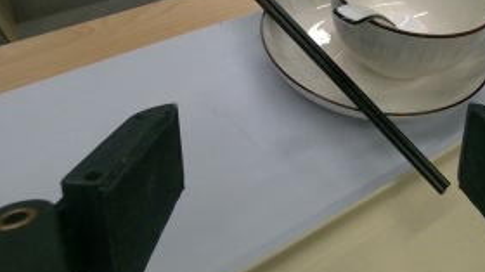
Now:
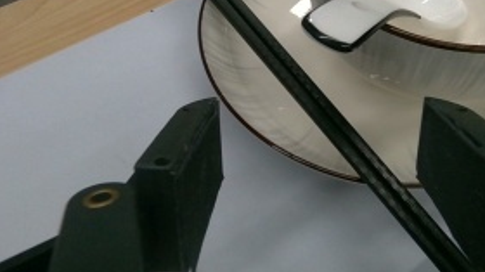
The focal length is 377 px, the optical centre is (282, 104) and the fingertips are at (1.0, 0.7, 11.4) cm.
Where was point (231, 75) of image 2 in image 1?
[279, 59]
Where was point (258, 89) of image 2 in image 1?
[295, 68]
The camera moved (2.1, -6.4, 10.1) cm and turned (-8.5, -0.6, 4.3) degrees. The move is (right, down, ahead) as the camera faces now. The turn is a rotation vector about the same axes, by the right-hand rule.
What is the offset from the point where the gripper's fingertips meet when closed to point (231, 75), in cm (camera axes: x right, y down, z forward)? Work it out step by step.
Same point in image 1: (279, 59)
Lens distortion: small
Without the rotation = (279, 59) rotated by (8.5, 0.6, -4.3) degrees = (277, 1)
Parallax in y = 1 - 75 = -74 px
Pixels from centre = 1 - 104 = -103 px
Depth = (focal length · move down - pixels from centre · move ahead) / parallax = (377 · (-6.4) - (-103) · 10.1) / (-74) = (-2412.8 - (-1040.3)) / (-74) = -1372.5 / (-74) = 18.5 cm
Right of the camera = (x - centre x) · depth / focal length = (231 - 282) · 18.5 / 377 = -2.5 cm
Down from the camera = (y - centre y) · depth / focal length = (75 - 104) · 18.5 / 377 = -1.4 cm
Offset = (right, down, depth) - fingertips = (-2.5, -1.4, 18.5) - (1.0, 0.7, 11.4) = (-3.5, -2.1, 7.1) cm
Would closing now pinch that exact spot? no
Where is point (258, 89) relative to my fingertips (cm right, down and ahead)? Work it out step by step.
Same point in image 1: (295, 68)
Lens distortion: small
Without the rotation = (295, 68) rotated by (8.5, 0.6, -4.3) degrees = (294, 9)
Parallax in y = 9 - 89 = -80 px
Pixels from centre = 9 - 104 = -95 px
Depth = (focal length · move down - pixels from centre · move ahead) / parallax = (377 · (-6.4) - (-95) · 10.1) / (-80) = (-2412.8 - (-959.5)) / (-80) = -1453.3 / (-80) = 18.2 cm
Right of the camera = (x - centre x) · depth / focal length = (258 - 282) · 18.2 / 377 = -1.2 cm
Down from the camera = (y - centre y) · depth / focal length = (89 - 104) · 18.2 / 377 = -0.7 cm
Offset = (right, down, depth) - fingertips = (-1.2, -0.7, 18.2) - (1.0, 0.7, 11.4) = (-2.2, -1.4, 6.8) cm
Would closing now pinch that exact spot? no
